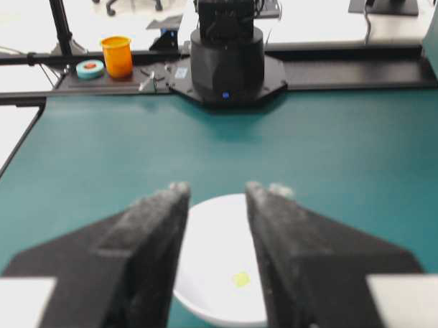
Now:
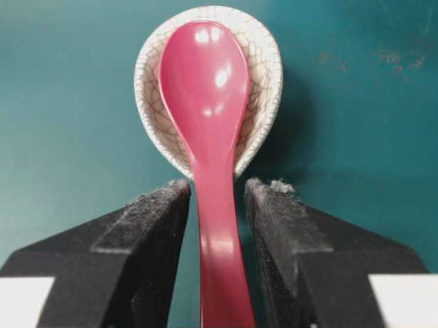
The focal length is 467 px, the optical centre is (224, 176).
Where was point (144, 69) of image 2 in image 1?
out of view
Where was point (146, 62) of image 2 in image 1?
out of view
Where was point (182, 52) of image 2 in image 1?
out of view
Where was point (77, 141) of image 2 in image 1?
out of view
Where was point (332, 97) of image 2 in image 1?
out of view
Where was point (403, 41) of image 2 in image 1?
out of view
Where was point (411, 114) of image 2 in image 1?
out of view
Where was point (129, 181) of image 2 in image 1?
out of view
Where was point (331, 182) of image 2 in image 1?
out of view
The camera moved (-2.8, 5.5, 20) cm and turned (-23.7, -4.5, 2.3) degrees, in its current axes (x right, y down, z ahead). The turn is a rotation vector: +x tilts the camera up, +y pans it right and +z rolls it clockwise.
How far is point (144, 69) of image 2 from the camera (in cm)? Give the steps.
In image 1: out of view, so can't triangulate
Depth by eye ≈ 19.2 cm
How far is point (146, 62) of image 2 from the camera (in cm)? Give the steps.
In image 1: out of view, so can't triangulate
Depth by eye ≈ 19.4 cm
